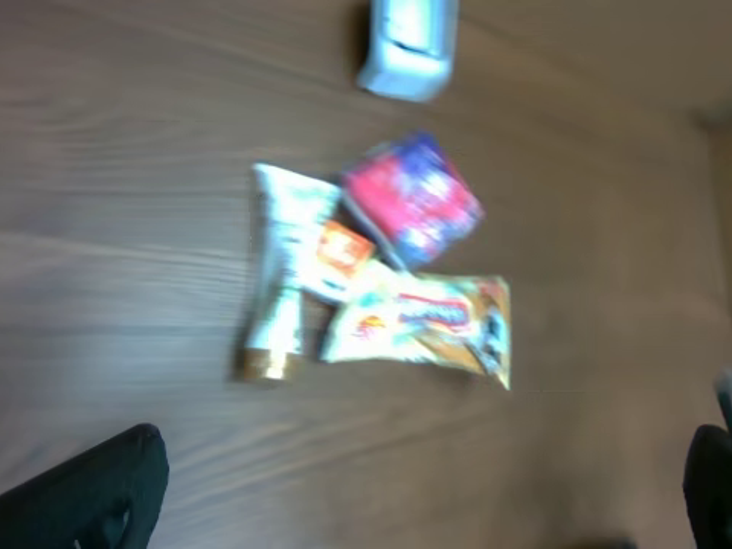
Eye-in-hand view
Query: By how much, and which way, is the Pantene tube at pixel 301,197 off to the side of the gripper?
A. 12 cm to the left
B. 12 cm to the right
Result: A
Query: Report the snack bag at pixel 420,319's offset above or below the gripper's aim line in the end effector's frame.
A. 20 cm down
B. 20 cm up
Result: A
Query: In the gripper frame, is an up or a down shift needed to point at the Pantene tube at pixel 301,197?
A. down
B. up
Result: A
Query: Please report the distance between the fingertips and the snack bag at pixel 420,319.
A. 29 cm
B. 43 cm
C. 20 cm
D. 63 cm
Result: B
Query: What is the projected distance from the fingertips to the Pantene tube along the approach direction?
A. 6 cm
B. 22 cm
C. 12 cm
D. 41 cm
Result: D
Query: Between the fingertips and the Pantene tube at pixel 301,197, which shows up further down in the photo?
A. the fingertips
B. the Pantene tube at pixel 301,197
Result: A
